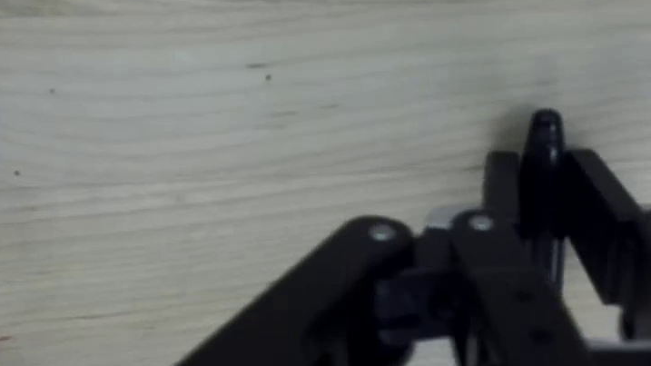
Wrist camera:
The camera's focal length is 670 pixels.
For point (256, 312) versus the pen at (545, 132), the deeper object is the pen at (545, 132).
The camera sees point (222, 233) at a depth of 17.8 centimeters.
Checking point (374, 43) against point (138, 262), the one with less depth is point (374, 43).
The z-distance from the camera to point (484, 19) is 15.2 centimeters.
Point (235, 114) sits 16.7 centimeters from the camera.
